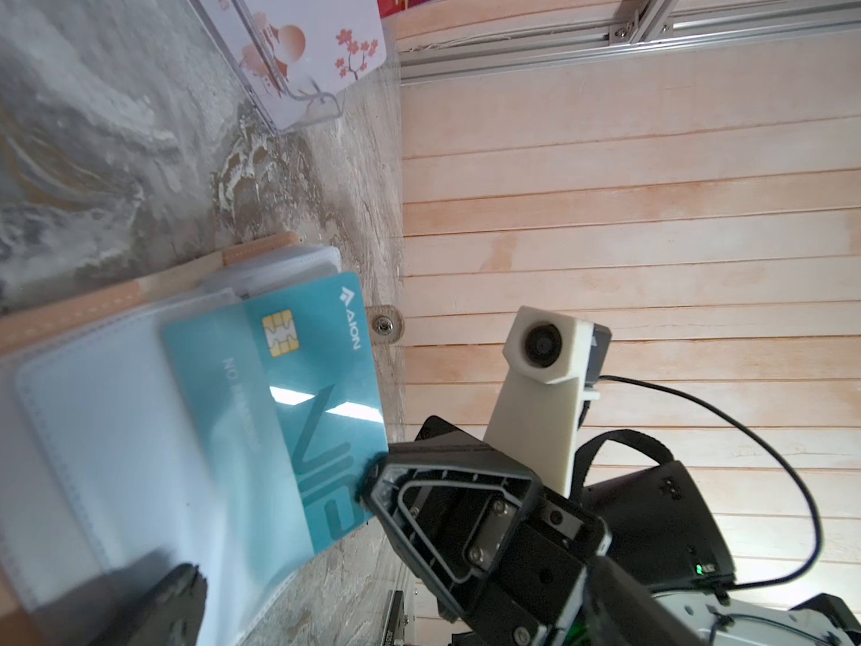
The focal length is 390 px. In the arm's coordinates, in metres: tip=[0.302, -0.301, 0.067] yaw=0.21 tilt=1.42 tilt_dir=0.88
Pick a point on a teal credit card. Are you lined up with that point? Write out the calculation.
Teal credit card: at (310, 365)
Spot straight below the gripper: (210, 573)
Error right in the image ≈ 0.008 m
Error up in the image ≈ 0.052 m
Image right, in the arm's axes = (cos(yaw), sin(yaw)) = (cos(0.21), sin(0.21)) = (0.978, 0.208)
Image up, in the arm's axes = (-sin(yaw), cos(yaw)) = (-0.208, 0.978)
Move = error right × image right + error up × image up = 0.008 × (0.978, 0.208) + 0.052 × (-0.208, 0.978) = (-0.003, 0.053) m
Goal = tip + move = (0.302, -0.301) + (-0.003, 0.053) = (0.299, -0.248) m
Distance to move = √((-0.003)² + 0.053²) = 0.053 m
Lined up (within 0.02 m)? 0.053 ≥ 0.02, so no
